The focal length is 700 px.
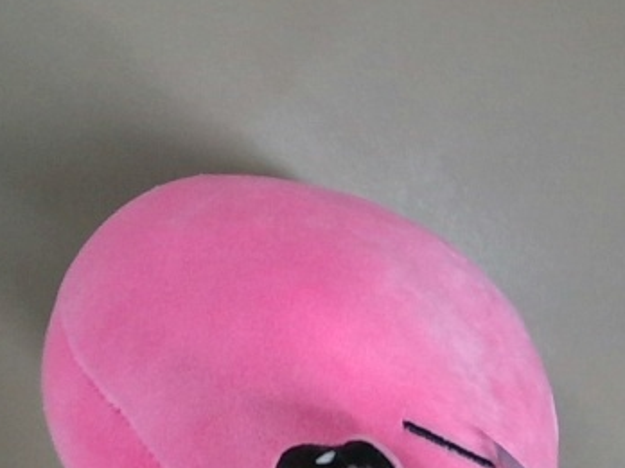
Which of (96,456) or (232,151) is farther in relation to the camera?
(232,151)

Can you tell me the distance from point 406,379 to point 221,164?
0.215 meters

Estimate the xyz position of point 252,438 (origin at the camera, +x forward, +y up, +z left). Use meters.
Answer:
(0.184, -0.055, 0.016)

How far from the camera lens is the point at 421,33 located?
37.8 cm

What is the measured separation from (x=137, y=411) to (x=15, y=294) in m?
0.213

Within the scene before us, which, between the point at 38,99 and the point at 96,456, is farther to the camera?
the point at 38,99

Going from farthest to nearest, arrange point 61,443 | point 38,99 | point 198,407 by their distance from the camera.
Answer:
1. point 38,99
2. point 61,443
3. point 198,407

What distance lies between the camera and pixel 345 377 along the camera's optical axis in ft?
0.640

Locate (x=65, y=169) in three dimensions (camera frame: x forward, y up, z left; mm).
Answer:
(376, 32, 126)

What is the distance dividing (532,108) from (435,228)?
86 millimetres

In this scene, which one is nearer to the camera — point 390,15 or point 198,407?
point 198,407

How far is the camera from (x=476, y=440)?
179mm

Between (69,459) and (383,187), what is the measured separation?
223 mm

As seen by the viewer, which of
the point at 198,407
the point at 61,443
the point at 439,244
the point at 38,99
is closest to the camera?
the point at 198,407

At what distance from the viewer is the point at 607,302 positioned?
1.299 feet

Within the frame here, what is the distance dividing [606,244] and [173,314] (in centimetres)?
27.9

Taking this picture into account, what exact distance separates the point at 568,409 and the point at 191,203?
0.874 ft

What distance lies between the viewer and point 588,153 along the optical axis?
388mm

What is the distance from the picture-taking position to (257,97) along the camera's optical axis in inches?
14.86

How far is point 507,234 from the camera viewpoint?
39.0 cm

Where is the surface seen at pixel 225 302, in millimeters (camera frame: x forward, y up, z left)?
(214, -21, 26)

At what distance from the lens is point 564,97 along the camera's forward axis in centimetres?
38.4

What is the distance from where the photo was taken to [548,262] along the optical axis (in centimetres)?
39.2
